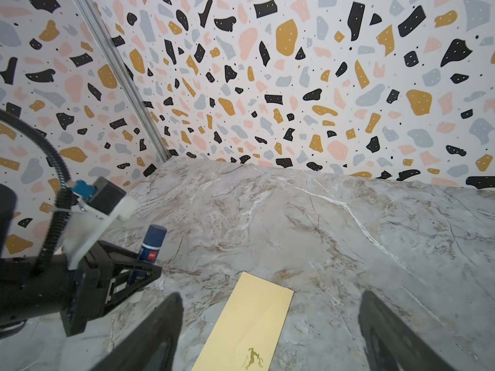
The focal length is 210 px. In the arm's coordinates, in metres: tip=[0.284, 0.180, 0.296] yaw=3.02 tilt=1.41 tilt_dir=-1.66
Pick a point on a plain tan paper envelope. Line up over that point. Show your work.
Plain tan paper envelope: at (240, 345)
Spot straight below the gripper: below the image
Error right in the image: about -0.096 m
Error up in the image: about 0.077 m
Image right, in the arm's axes = (cos(yaw), sin(yaw)) = (cos(3.02), sin(3.02)) = (-0.993, 0.121)
Image up, in the arm's axes = (-sin(yaw), cos(yaw)) = (-0.121, -0.993)
Move = error right * image right + error up * image up = -0.096 * (-0.993, 0.121) + 0.077 * (-0.121, -0.993) = (0.086, -0.088) m
New position = tip + move = (0.284, 0.180) + (0.086, -0.088) = (0.370, 0.092) m
Distance to move = sqrt(0.086^2 + (-0.088)^2) = 0.123 m
Lined up before moving (within 0.02 m)? 0.123 >= 0.02, so no
